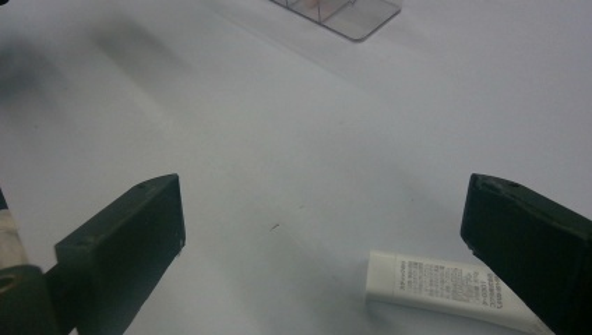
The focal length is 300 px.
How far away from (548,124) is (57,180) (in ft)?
1.053

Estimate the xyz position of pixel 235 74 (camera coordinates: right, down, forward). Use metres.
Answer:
(-0.048, -0.074, 0.243)

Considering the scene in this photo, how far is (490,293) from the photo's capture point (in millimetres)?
119

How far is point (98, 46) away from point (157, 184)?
0.949 ft

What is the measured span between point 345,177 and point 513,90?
0.414ft

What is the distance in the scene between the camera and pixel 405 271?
0.129 metres

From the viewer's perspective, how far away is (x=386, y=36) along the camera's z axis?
9.45 inches

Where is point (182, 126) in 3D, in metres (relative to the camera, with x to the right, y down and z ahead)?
(-0.083, -0.030, 0.222)

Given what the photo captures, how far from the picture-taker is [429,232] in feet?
0.514

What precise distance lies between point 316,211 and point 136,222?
0.114 m

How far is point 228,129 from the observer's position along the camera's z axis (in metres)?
0.214

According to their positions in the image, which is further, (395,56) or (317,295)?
(395,56)

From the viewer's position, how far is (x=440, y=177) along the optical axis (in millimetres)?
171

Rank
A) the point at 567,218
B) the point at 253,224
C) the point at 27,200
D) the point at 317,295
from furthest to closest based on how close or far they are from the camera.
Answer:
the point at 27,200 > the point at 253,224 > the point at 317,295 > the point at 567,218

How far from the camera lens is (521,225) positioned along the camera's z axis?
7.2cm

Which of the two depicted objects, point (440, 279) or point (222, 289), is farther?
point (222, 289)

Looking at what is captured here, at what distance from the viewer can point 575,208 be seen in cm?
15.2

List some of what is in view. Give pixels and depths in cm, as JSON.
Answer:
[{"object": "tube", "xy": [446, 289], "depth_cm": 12.3}]
